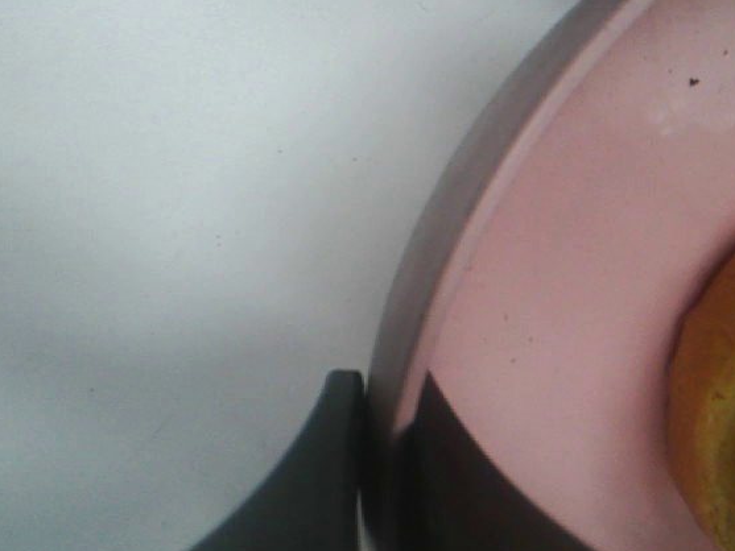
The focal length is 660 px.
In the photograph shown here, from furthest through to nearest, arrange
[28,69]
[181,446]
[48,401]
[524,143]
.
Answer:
[181,446]
[48,401]
[28,69]
[524,143]

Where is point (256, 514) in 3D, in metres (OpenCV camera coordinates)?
(-0.012, 0.026, 0.074)

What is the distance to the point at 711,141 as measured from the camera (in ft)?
0.35

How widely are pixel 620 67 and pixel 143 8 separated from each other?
121mm

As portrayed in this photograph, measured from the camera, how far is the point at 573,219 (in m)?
0.10

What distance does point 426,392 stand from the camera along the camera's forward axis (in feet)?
0.35

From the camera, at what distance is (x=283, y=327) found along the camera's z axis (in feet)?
0.67

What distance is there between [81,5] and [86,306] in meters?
0.08

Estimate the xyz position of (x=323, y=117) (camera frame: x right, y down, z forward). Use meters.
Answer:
(-0.013, -0.046, 0.192)

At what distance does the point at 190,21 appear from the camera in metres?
0.17

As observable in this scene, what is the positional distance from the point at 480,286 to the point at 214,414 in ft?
0.41

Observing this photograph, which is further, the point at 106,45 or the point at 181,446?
the point at 181,446

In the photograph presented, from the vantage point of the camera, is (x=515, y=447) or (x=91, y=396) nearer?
(x=515, y=447)

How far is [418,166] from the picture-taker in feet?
0.69

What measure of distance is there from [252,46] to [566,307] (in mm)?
115

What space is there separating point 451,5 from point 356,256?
3.26 inches

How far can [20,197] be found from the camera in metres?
0.16

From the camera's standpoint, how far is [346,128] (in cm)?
19.6

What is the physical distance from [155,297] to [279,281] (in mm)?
36

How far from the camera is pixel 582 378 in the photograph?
0.12m

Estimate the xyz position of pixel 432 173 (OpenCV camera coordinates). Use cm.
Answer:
(2.1, -3.3, 21.3)

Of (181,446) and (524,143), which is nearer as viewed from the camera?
(524,143)

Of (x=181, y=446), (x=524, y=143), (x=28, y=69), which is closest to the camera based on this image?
(x=524, y=143)
